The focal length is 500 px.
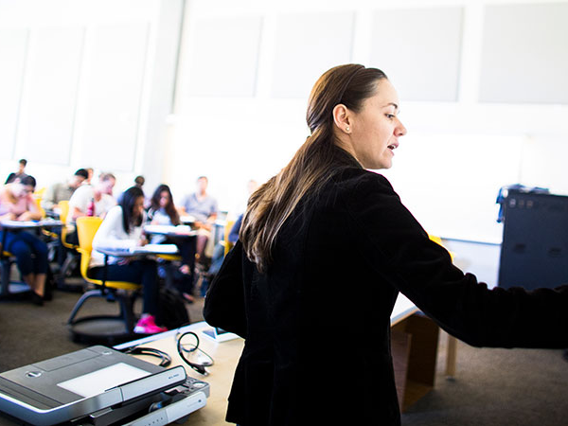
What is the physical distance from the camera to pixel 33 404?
998mm

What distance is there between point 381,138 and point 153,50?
26.5ft

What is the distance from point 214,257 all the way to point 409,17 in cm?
395

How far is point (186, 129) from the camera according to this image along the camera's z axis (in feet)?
26.0

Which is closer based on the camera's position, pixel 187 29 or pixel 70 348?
pixel 70 348

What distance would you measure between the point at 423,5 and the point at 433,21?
0.29 m

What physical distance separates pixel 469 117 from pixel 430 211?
1238mm

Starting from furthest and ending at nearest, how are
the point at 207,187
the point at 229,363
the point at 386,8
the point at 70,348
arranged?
the point at 207,187, the point at 386,8, the point at 70,348, the point at 229,363

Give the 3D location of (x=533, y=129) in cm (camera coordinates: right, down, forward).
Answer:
(288, -97, 550)

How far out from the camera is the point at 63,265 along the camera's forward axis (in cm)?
587

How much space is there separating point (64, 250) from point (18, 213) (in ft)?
3.06

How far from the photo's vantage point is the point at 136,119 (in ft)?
27.0

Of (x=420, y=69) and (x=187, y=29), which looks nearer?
(x=420, y=69)

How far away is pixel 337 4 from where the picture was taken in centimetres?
685

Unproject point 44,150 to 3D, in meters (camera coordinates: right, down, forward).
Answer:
(-4.15, -1.09, 9.10)

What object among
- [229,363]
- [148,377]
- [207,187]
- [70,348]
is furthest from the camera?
[207,187]

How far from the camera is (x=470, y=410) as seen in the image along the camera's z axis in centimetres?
296

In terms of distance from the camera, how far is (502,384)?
11.3 feet

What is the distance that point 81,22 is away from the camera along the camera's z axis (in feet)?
30.0

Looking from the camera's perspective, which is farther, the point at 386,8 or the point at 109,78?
the point at 109,78

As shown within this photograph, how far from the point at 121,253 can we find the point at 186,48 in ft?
17.7

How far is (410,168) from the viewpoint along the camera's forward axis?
6133 millimetres

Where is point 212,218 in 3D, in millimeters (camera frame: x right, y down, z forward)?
(-967, 71, 6932)
